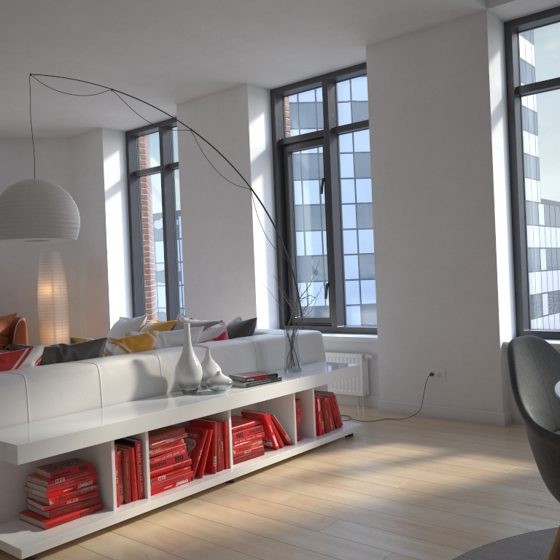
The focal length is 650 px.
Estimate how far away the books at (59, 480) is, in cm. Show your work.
Endpoints: (27, 479), (97, 473)
Actual size ≈ 32.7 cm
Size in pixels = √((97 − 27)² + (479 − 473)²) = 70 px
Distance = focal length × actual size / size in pixels = 650 × 32.7 / 70 = 303.6 cm
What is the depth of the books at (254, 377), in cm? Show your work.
Endpoints: (231, 378), (278, 374)
Actual size ≈ 28.5 cm
Size in pixels = √((278 − 231)² + (378 − 374)²) = 47 px
Distance = focal length × actual size / size in pixels = 650 × 28.5 / 47 = 394.1 cm
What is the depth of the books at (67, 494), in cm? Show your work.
Endpoints: (24, 491), (98, 488)
Actual size ≈ 34.3 cm
Size in pixels = √((98 − 24)² + (491 − 488)²) = 74 px
Distance = focal length × actual size / size in pixels = 650 × 34.3 / 74 = 301.3 cm
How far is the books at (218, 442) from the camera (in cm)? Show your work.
Endpoints: (205, 418), (221, 470)
Actual size ≈ 31.1 cm
Size in pixels = √((221 − 205)² + (470 − 418)²) = 54 px
Distance = focal length × actual size / size in pixels = 650 × 31.1 / 54 = 374.4 cm
